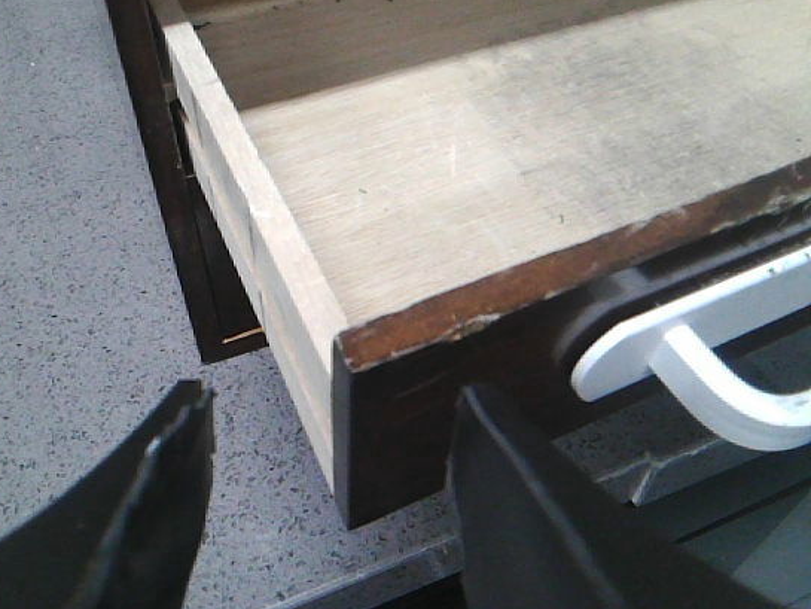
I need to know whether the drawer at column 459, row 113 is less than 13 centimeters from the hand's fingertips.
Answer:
nope
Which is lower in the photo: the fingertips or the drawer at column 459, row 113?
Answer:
the fingertips
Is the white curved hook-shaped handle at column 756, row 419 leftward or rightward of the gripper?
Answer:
right
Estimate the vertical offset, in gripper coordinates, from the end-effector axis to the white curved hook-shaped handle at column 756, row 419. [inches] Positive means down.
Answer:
0.8
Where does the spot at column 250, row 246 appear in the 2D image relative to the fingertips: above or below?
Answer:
above
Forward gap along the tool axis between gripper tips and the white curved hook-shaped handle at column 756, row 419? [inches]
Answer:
1.3
